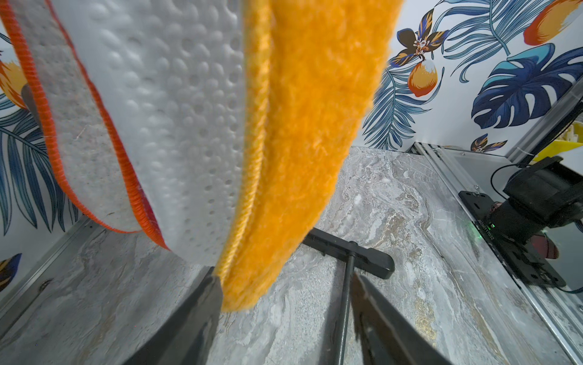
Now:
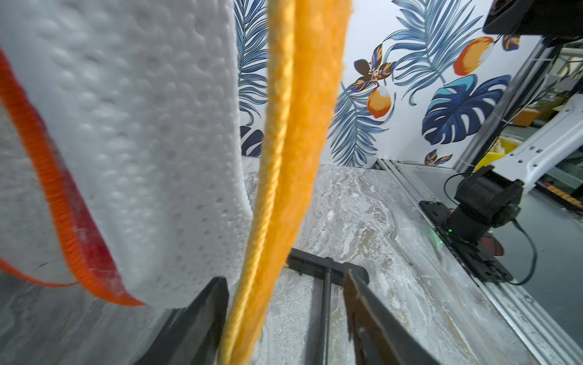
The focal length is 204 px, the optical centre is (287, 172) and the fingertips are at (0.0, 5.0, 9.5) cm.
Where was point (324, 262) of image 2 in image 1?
[348, 246]
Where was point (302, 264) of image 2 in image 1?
[326, 245]
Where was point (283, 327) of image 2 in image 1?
[304, 301]
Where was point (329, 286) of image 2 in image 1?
[352, 269]
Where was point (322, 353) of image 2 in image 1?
[341, 331]
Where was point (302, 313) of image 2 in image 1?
[324, 291]
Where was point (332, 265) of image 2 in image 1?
[356, 249]
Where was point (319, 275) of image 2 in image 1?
[343, 257]
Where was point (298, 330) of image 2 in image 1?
[319, 306]
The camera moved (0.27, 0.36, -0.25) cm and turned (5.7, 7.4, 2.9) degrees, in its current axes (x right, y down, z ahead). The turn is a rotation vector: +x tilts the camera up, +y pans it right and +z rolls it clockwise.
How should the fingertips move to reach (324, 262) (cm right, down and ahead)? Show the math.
In image 1: (348, 246)
Lens distortion: small
Without the rotation = (348, 246) rotated by (-5.7, -7.4, -2.9) degrees = (326, 265)
Disparity in y = 265 - 262 = 3 px, too small to triangulate
Depth ~ 33.5 cm
Right of the camera ~ 6.2 cm
Down from the camera ~ 13.8 cm
Offset = (right, down, depth) - fingertips = (6.2, 13.8, 33.5) - (0.0, 5.0, 9.5) = (6.2, 8.8, 24.0) cm
Is that point where the fingertips would close? no
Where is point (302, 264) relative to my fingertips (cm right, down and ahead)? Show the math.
In image 1: (326, 245)
Lens distortion: small
Without the rotation = (326, 245) rotated by (-5.7, -7.4, -2.9) degrees = (304, 266)
Disparity in x = 304 - 302 = 2 px, too small to triangulate
Depth ~ 33.6 cm
Right of the camera ~ 2.5 cm
Down from the camera ~ 14.2 cm
Offset = (right, down, depth) - fingertips = (2.5, 14.2, 33.6) - (0.0, 5.0, 9.5) = (2.5, 9.2, 24.1) cm
Is that point where the fingertips would close? no
